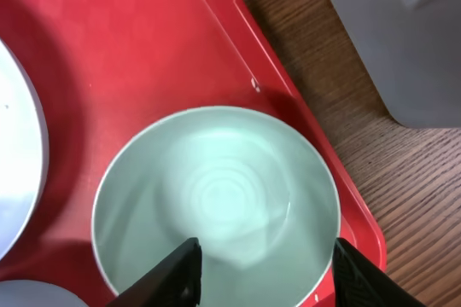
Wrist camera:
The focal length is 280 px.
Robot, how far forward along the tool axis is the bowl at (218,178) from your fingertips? 7.2 centimeters
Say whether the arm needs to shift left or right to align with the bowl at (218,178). Left
